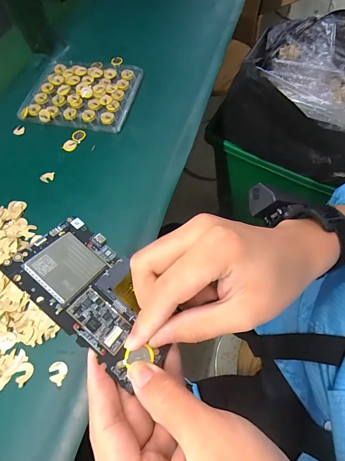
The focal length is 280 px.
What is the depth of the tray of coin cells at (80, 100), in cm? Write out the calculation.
Edges: (18, 116), (142, 71)
Real size ≈ 22.0 cm
Size in the image = √((142 - 18)² + (116 - 71)²) = 132 px
Depth = focal length × real size / size in the image = 280 × 22.0 / 132 = 46.7 cm
